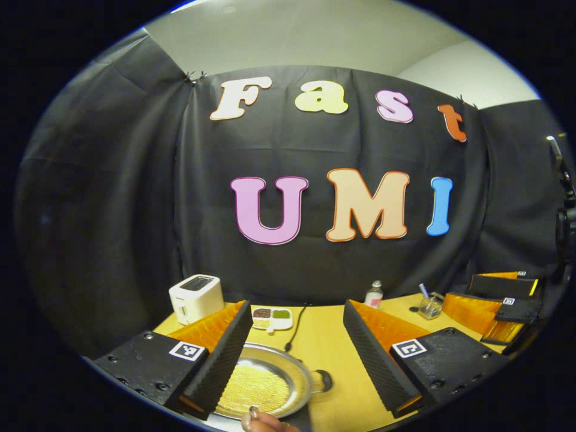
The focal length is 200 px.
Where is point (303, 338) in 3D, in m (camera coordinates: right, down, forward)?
(0.046, 0.447, 0.502)

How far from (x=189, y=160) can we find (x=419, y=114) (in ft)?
3.67

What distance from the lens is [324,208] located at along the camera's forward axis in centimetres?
69.9

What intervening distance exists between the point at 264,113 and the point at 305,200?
1.552 feet

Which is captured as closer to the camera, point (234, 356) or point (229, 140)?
point (234, 356)

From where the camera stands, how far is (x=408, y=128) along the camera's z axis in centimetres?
65.4

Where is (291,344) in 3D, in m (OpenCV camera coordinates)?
(0.005, 0.449, 0.467)

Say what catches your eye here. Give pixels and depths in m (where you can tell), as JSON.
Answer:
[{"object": "pot", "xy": [263, 382]}, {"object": "induction cooktop", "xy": [303, 419]}, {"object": "table", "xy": [326, 336], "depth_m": 0.505}]

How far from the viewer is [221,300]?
66.0cm

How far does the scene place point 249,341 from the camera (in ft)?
1.56

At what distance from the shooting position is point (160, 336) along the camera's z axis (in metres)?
0.06

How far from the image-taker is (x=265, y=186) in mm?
732

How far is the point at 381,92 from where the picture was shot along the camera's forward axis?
0.66 metres

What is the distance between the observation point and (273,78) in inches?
28.44

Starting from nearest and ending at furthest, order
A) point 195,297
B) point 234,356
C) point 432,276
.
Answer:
point 234,356
point 195,297
point 432,276

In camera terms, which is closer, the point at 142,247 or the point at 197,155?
the point at 142,247

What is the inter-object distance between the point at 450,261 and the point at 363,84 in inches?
41.33

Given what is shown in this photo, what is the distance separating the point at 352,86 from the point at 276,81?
36.7 centimetres
